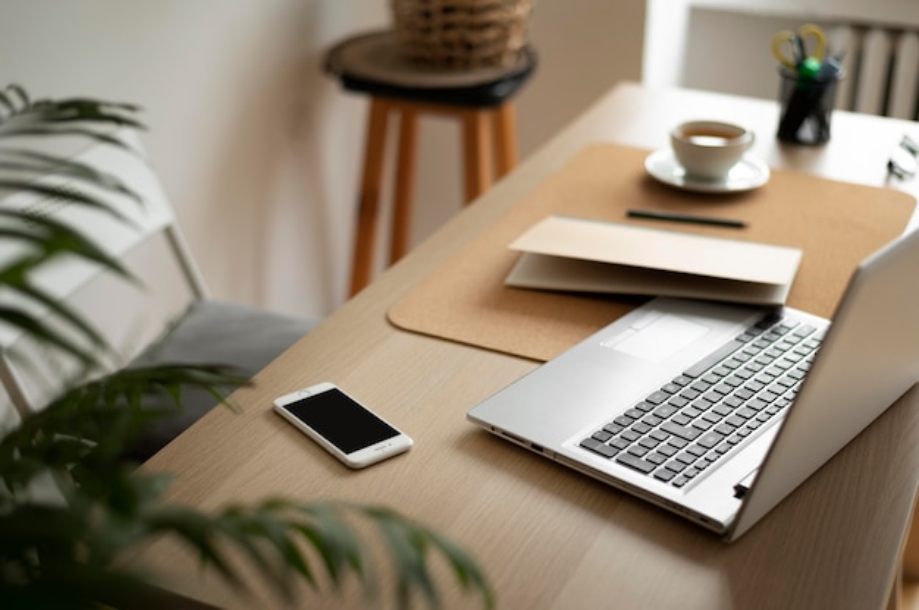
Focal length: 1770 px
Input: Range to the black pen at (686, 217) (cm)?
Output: About 181.8 cm.
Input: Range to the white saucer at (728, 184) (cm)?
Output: About 188.8 cm.
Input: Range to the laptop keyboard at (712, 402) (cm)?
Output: About 149.3 cm.
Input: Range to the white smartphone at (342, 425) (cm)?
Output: About 148.2 cm.
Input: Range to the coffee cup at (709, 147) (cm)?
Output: About 187.5 cm.
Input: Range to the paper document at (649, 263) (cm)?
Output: About 166.2 cm.
